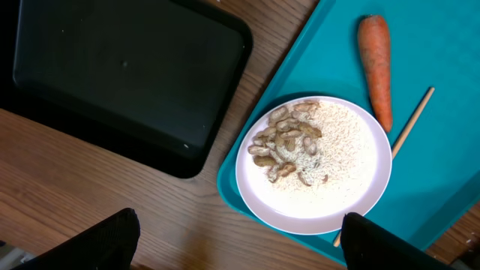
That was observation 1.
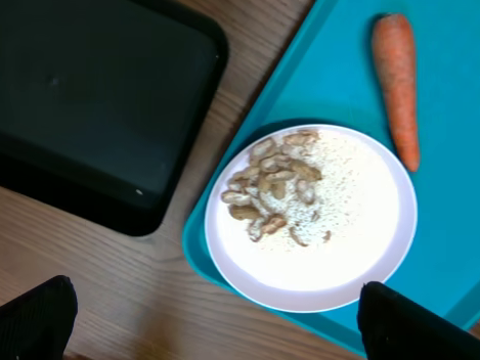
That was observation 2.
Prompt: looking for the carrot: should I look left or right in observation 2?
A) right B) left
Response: A)

